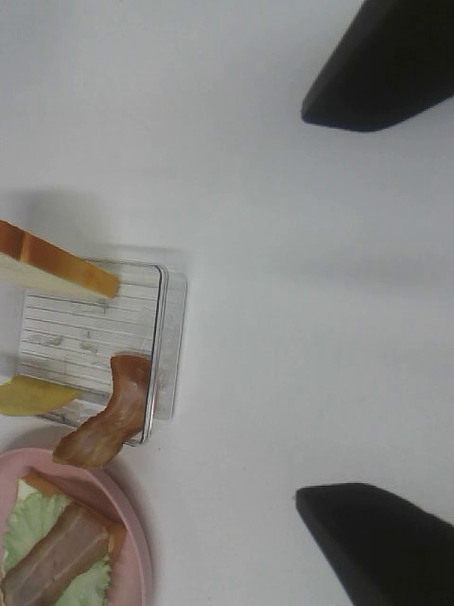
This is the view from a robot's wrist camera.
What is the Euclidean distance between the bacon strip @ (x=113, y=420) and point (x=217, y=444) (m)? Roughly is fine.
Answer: The bacon strip @ (x=113, y=420) and point (x=217, y=444) sit about 0.08 m from each other.
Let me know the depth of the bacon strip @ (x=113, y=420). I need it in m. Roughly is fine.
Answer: In camera coordinates, the bacon strip @ (x=113, y=420) has a depth of 0.35 m.
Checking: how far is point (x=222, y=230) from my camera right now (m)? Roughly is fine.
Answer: Point (x=222, y=230) is at a depth of 0.37 m.
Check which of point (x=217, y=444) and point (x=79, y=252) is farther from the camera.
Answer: When point (x=217, y=444) and point (x=79, y=252) are compared by camera distance, the farther is point (x=79, y=252).
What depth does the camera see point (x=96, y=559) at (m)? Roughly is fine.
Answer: The distance from the camera to point (x=96, y=559) is 0.37 m.
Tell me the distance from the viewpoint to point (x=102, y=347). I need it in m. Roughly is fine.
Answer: The estimated depth of point (x=102, y=347) from the camera is 0.41 m.
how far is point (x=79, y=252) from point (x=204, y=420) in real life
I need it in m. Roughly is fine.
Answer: The direct distance between point (x=204, y=420) and point (x=79, y=252) works out to 0.19 m.
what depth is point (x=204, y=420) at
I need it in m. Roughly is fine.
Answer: From where the picture was taken, point (x=204, y=420) is about 0.37 m away.
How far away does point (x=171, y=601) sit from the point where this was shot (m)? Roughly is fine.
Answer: Seen from the camera, point (x=171, y=601) lies at a depth of 0.38 m.
